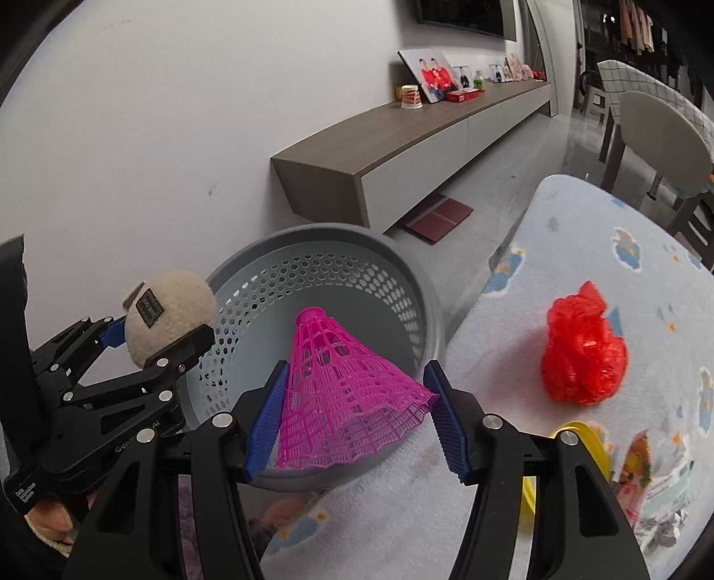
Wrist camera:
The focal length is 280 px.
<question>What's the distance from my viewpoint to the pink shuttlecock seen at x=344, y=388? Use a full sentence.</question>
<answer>The depth of the pink shuttlecock seen at x=344, y=388 is 10.0 centimeters.</answer>
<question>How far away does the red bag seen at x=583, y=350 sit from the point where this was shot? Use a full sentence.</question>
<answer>The red bag seen at x=583, y=350 appears at a camera distance of 12.8 centimeters.</answer>
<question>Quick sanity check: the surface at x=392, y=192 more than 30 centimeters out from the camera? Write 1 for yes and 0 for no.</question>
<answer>1</answer>
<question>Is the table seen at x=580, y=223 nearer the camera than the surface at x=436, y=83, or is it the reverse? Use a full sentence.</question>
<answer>Of the two, the table seen at x=580, y=223 and the surface at x=436, y=83, the one nearest the camera is the table seen at x=580, y=223.</answer>
